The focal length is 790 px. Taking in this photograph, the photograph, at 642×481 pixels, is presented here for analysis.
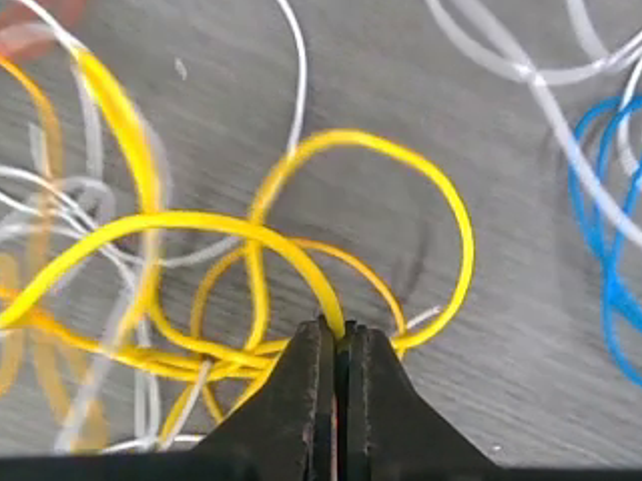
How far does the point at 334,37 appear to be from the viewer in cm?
22.2

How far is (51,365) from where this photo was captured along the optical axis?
0.228 m

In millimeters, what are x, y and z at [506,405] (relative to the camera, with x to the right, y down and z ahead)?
(55, 49, 230)

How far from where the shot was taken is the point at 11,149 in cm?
22.4

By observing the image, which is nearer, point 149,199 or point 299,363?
point 299,363

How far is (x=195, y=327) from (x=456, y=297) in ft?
0.247

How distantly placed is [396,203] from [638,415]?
0.321 ft

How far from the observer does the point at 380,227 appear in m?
0.226

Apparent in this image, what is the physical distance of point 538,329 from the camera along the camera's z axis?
0.228 metres

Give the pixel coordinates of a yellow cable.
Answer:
(219, 257)

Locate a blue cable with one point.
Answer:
(630, 303)

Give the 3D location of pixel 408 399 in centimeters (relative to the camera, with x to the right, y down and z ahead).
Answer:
(1.2, 2.1, 10.4)

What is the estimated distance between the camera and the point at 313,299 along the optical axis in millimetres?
227

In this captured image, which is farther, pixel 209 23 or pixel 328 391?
pixel 209 23

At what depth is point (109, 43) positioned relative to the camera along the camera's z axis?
222 millimetres

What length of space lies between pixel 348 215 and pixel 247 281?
0.034 m

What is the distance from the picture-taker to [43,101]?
0.223 m

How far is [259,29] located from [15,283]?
100mm
